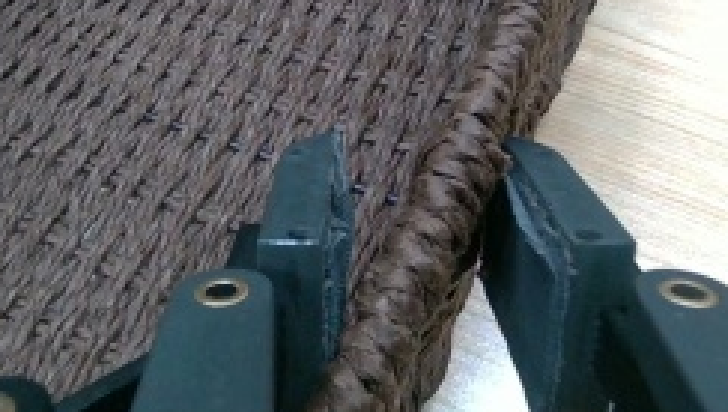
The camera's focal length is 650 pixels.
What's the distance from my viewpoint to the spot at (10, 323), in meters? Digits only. 0.190
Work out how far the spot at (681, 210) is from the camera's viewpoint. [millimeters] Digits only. 206
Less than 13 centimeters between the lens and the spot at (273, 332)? yes
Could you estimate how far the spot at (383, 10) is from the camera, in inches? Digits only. 9.2
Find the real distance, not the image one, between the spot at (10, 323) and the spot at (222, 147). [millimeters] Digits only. 80
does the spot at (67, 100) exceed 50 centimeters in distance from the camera no
